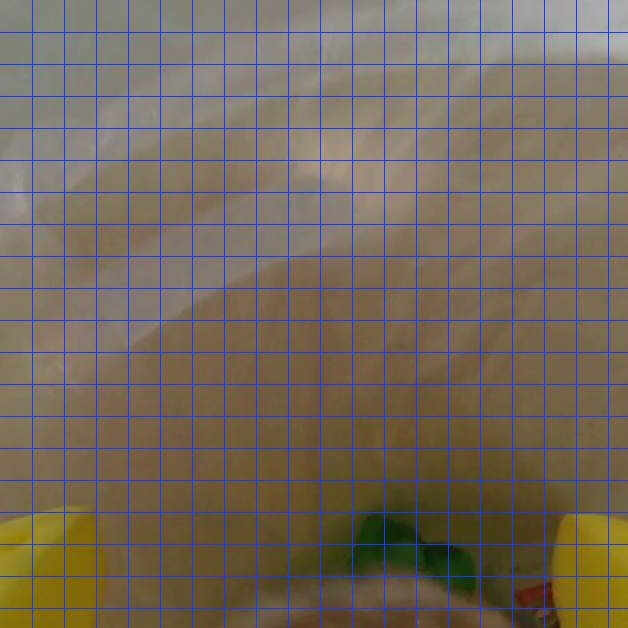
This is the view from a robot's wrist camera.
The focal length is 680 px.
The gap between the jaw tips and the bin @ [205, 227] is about 112mm.
